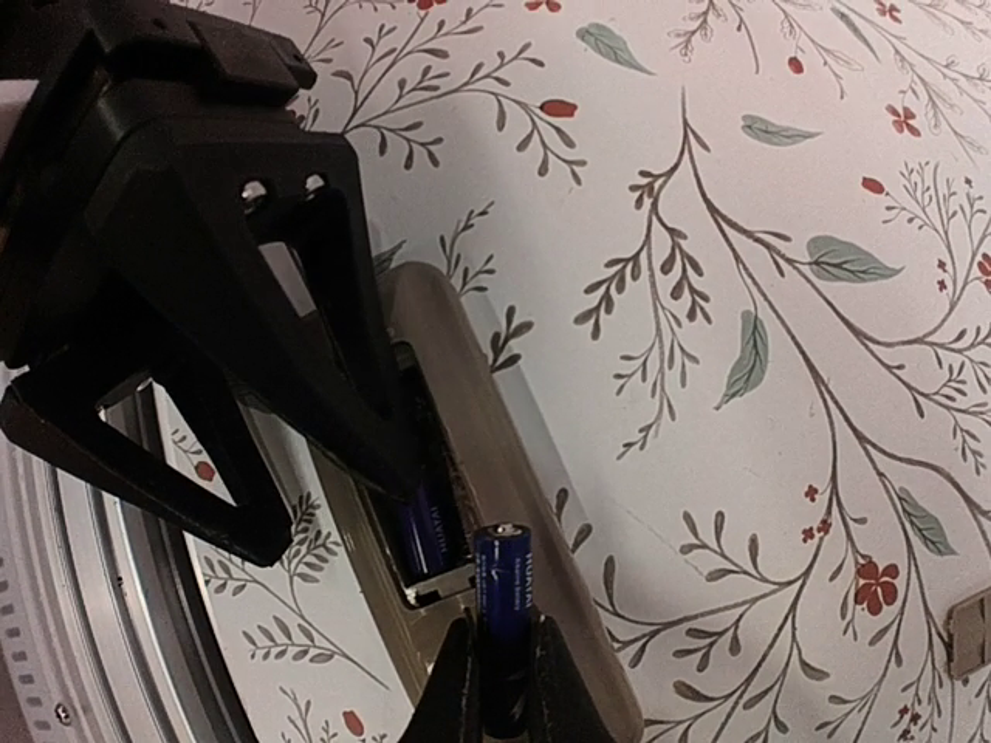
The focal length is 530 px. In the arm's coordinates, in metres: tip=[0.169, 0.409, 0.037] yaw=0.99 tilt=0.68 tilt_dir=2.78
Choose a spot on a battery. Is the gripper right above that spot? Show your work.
Battery: pixel (504, 588)
Where the gripper would land: (505, 637)
Offset right in the image ≈ 0.002 m
Offset up in the image ≈ 0.012 m
Image right, in the arm's axes = (cos(yaw), sin(yaw)) = (cos(0.99), sin(0.99)) = (0.549, 0.836)
Image up, in the arm's axes = (-sin(yaw), cos(yaw)) = (-0.836, 0.549)
Move = offset right · image right + offset up · image up = 0.002 · (0.549, 0.836) + 0.012 · (-0.836, 0.549) = (-0.009, 0.008) m
New position = tip + move = (0.169, 0.409) + (-0.009, 0.008) = (0.160, 0.417) m
Distance to move = √((-0.009)² + 0.008²) = 0.012 m
Lined up (within 0.02 m)? 0.012 < 0.02, so yes
